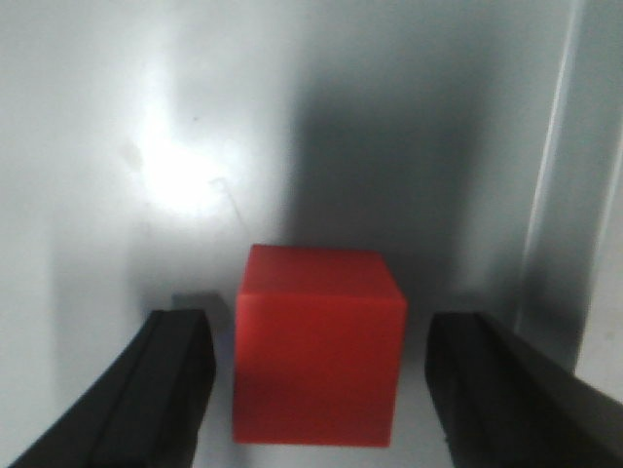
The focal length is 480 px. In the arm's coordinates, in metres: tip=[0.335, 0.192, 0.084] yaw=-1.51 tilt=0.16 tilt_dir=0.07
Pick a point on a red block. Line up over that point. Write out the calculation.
Red block: at (321, 312)
Going straight down, the gripper lands at: (312, 338)
Offset right in the image ≈ 0.001 m
Offset up in the image ≈ 0.018 m
Image right, in the arm's axes = (cos(yaw), sin(yaw)) = (cos(-1.51), sin(-1.51)) = (0.061, -0.998)
Image up, in the arm's axes = (-sin(yaw), cos(yaw)) = (0.998, 0.061)
Move = offset right × image right + offset up × image up = 0.001 × (0.061, -0.998) + 0.018 × (0.998, 0.061) = (0.018, 0.000) m
New position = tip + move = (0.335, 0.192) + (0.018, 0.000) = (0.353, 0.192) m
Distance to move = √(0.018² + 0.000²) = 0.018 m
Lined up already (within 0.02 m)? 0.018 < 0.02, so yes
